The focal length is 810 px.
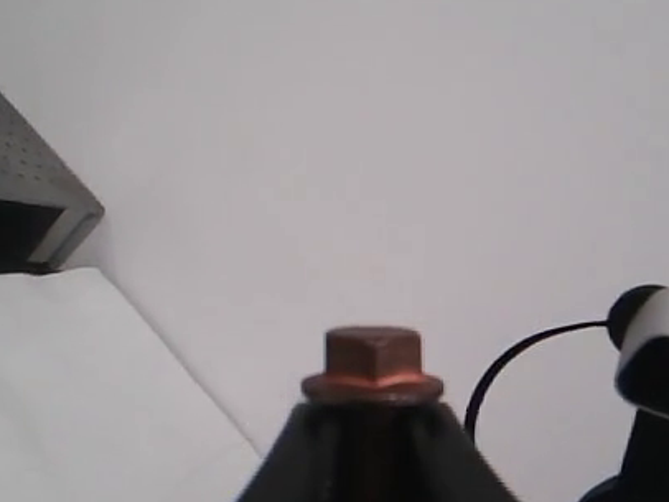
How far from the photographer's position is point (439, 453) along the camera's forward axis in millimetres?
97

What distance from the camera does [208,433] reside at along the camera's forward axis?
77.2 cm

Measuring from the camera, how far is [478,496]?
8.7cm

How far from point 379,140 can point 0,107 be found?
41.3cm

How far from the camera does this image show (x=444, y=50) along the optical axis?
2.474 ft

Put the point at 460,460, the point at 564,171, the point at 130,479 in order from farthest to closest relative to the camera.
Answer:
the point at 564,171, the point at 130,479, the point at 460,460

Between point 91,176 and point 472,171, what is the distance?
0.410 meters

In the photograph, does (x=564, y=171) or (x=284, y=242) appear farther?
(x=284, y=242)

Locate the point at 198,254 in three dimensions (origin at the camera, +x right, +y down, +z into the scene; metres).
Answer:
(-0.139, 0.003, 0.837)

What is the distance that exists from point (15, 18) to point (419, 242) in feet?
1.711

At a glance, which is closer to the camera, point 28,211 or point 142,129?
point 28,211

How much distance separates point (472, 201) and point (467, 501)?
673 mm

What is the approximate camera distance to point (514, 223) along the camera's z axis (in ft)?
2.406

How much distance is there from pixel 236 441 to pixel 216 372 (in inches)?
2.89

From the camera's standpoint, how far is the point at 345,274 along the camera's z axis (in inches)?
30.93

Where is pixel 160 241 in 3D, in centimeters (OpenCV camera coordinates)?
(-18.0, -1.0, 85.3)

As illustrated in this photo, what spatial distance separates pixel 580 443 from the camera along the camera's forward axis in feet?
2.336

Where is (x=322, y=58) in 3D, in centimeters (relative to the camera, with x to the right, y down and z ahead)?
(-1.2, -18.8, 79.4)

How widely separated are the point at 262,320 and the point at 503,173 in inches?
10.87

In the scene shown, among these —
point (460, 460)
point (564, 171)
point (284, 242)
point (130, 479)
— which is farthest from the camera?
point (284, 242)

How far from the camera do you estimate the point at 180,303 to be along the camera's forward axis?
84.3cm

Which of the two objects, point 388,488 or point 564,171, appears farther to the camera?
point 564,171

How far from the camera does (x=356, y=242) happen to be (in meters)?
0.782
